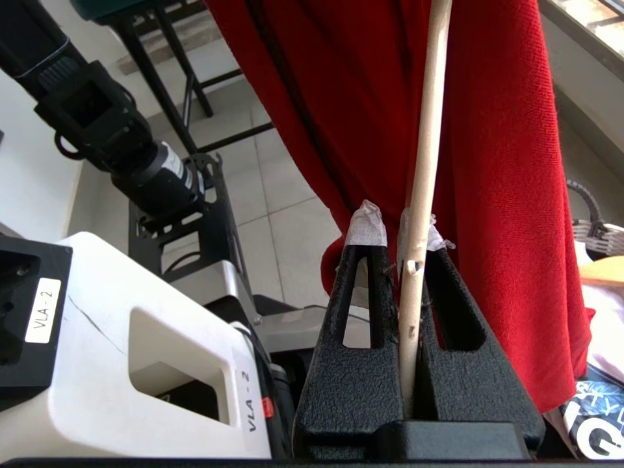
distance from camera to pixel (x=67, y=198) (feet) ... 4.7
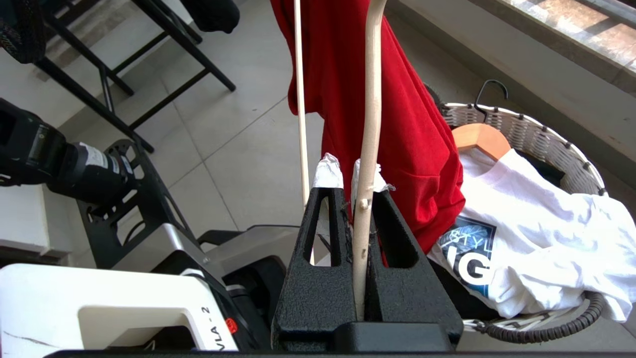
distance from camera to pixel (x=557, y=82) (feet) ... 2.3
